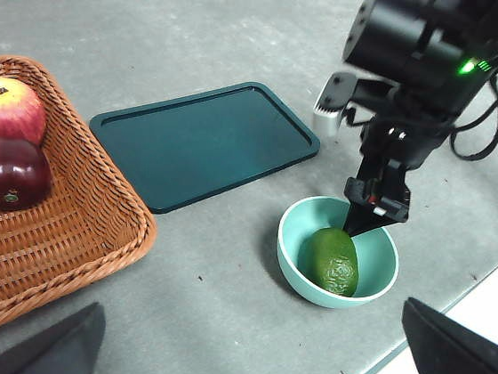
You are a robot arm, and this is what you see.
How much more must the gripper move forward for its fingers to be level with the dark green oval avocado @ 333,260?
24.1 cm

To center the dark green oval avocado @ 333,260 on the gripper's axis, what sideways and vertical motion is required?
7.3 cm to the right, 10.6 cm down

